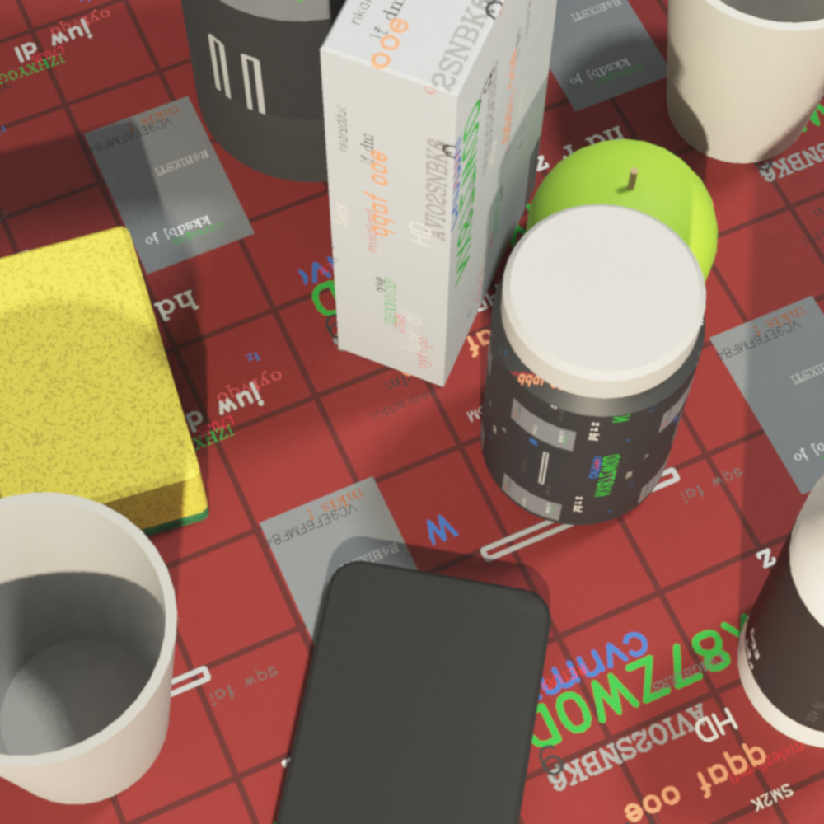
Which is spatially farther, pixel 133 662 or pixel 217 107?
pixel 217 107

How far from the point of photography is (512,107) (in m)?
0.580

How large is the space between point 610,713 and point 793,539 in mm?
106

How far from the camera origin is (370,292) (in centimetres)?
61.1

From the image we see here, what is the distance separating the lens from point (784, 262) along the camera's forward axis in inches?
26.50

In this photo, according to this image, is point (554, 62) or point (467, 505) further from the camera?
point (554, 62)

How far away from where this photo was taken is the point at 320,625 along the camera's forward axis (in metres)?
0.605

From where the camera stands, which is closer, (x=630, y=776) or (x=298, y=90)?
(x=630, y=776)

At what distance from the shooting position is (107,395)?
0.606 meters

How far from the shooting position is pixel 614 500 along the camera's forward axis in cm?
60.7

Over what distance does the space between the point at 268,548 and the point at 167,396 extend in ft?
0.204

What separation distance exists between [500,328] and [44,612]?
17.0cm

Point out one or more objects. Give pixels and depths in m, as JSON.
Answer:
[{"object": "box", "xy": [428, 165], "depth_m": 0.530}, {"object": "sponge", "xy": [91, 386], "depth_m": 0.607}]

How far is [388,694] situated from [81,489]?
0.384 feet

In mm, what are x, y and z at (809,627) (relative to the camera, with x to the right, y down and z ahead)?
(112, 61, 526)

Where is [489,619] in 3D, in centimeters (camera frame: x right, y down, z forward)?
(2.5, 6.7, 60.5)

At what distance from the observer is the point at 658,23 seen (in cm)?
71.9

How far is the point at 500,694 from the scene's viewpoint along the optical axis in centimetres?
59.4
